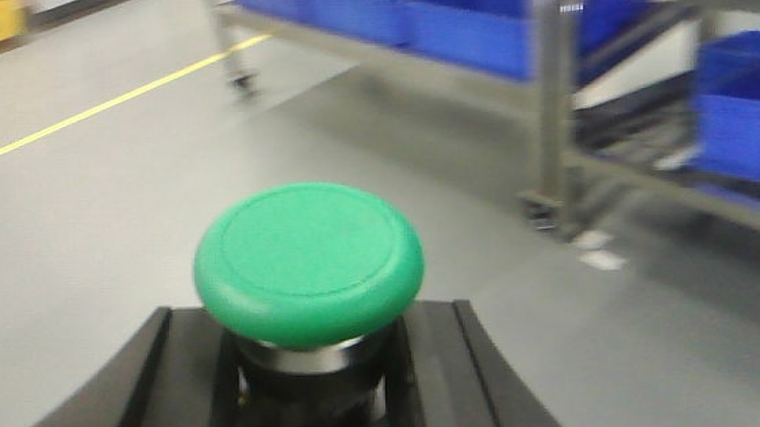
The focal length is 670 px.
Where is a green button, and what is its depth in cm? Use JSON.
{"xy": [310, 264], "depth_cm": 10.5}
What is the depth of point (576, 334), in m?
1.415
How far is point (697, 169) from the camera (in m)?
1.393
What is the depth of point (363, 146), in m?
2.218
